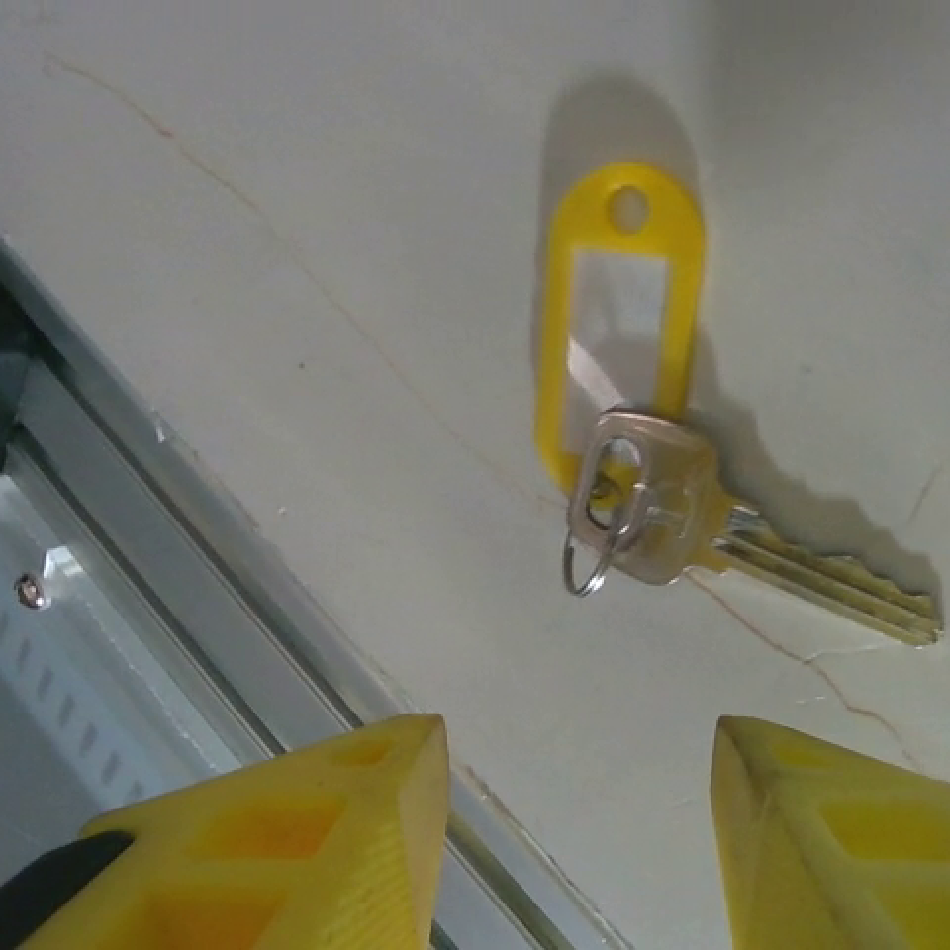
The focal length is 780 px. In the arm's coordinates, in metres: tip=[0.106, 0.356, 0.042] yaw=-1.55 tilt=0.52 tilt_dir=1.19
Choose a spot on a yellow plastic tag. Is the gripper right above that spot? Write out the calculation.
Yellow plastic tag: at (628, 208)
Where the gripper would land: (673, 645)
Offset right in the picture ≈ -0.009 m
Offset up in the picture ≈ 0.064 m
Picture right, in the arm's axes = (cos(yaw), sin(yaw)) = (cos(-1.55), sin(-1.55)) = (0.021, -1.000)
Picture up, in the arm's axes = (-sin(yaw), cos(yaw)) = (1.000, 0.021)
Move = offset right × picture right + offset up × picture up = -0.009 × (0.021, -1.000) + 0.064 × (1.000, 0.021) = (0.064, 0.010) m
New position = tip + move = (0.106, 0.356) + (0.064, 0.010) = (0.170, 0.366) m
Distance to move = √(0.064² + 0.010²) = 0.065 m
Lined up (within 0.02 m)? 0.065 ≥ 0.02, so no
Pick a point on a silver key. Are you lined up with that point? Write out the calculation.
Silver key: at (650, 505)
Where the gripper would land: (673, 645)
Offset right in the picture ≈ -0.004 m
Offset up in the picture ≈ 0.023 m
Picture right, in the arm's axes = (cos(yaw), sin(yaw)) = (cos(-1.55), sin(-1.55)) = (0.021, -1.000)
Picture up, in the arm's axes = (-sin(yaw), cos(yaw)) = (1.000, 0.021)
Move = offset right × picture right + offset up × picture up = -0.004 × (0.021, -1.000) + 0.023 × (1.000, 0.021) = (0.023, 0.004) m
New position = tip + move = (0.106, 0.356) + (0.023, 0.004) = (0.129, 0.360) m
Distance to move = √(0.023² + 0.004²) = 0.023 m
Lined up (within 0.02 m)? 0.023 ≥ 0.02, so no
